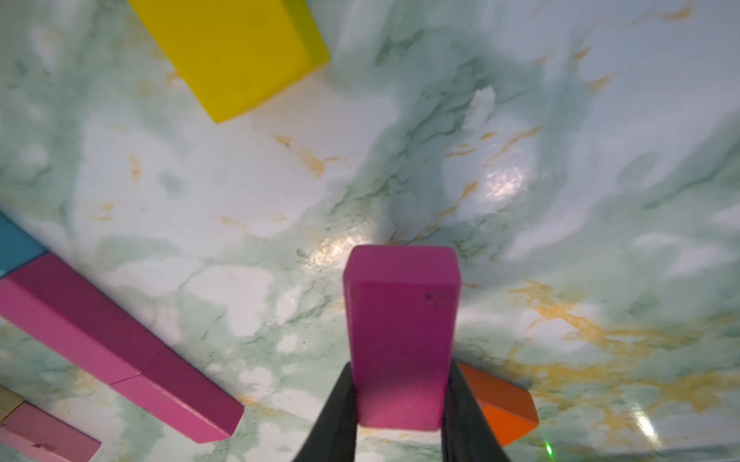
Prompt: Between the surface at (336, 319) and the surface at (297, 120), how far is it (m)?
Response: 0.079

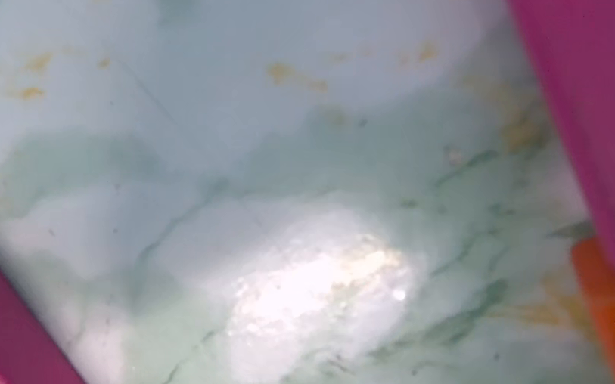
Prompt: Between the surface at (529, 172) and the surface at (88, 209), how far is it (m)?
Response: 0.078

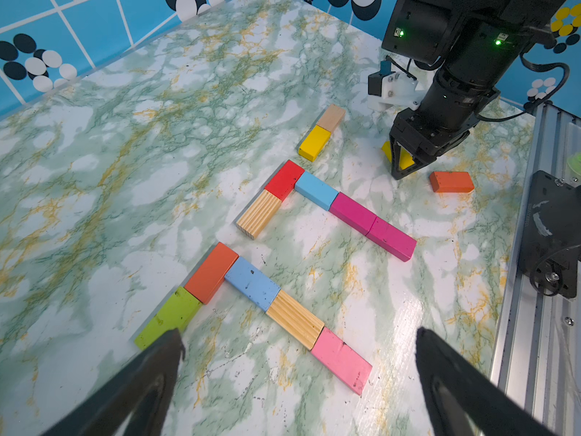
Prompt: Between the surface at (358, 369) and the surface at (302, 327), how far is it (m)?
Response: 0.067

